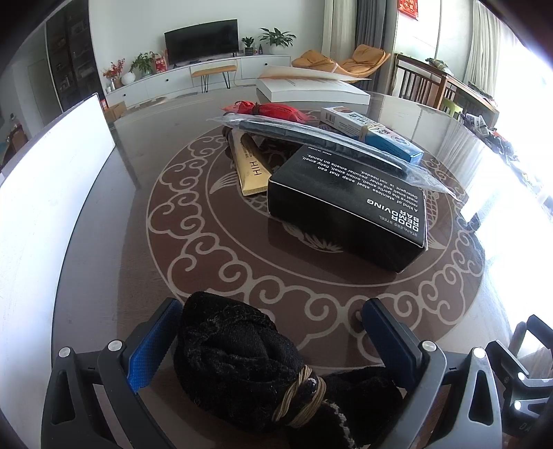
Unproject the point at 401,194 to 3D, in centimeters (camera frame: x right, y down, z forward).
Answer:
(9.0, -3.2, 12.5)

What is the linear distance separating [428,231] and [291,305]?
13.8cm

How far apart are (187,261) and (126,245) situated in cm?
6.1

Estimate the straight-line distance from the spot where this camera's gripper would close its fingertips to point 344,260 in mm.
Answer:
54

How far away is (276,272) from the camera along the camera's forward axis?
0.431 feet

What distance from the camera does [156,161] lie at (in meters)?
0.213

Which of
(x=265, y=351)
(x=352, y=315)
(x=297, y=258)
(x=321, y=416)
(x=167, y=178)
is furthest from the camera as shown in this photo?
(x=167, y=178)

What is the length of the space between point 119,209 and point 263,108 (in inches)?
8.25

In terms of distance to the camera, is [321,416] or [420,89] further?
[420,89]

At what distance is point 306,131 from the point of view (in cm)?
15.4

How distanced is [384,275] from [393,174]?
0.075 meters

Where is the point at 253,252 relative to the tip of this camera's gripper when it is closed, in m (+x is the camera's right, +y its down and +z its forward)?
(-0.011, -0.027, 0.010)

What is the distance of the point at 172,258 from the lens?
137 mm

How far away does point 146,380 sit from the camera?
2.46 inches

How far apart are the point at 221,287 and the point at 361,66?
2.367m

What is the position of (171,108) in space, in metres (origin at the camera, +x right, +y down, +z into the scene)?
(-0.202, -0.268, 0.339)

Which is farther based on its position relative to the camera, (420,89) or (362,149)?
(420,89)

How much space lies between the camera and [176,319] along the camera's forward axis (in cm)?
10.1

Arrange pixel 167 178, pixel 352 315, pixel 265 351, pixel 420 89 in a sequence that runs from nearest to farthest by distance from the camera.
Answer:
pixel 265 351
pixel 352 315
pixel 167 178
pixel 420 89

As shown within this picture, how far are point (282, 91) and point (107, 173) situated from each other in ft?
1.001

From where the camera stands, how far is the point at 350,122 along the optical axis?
0.732 feet

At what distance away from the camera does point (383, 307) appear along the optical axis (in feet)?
0.310

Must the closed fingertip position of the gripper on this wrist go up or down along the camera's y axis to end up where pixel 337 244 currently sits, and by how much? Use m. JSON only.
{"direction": "up", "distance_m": 0.032}

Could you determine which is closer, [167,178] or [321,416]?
[321,416]

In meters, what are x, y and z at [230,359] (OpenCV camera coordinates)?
(-0.016, 0.046, 0.072)

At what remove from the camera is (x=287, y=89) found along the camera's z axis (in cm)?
30.8

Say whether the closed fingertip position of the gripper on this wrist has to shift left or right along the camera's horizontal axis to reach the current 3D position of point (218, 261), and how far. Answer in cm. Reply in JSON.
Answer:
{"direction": "left", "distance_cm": 3.4}
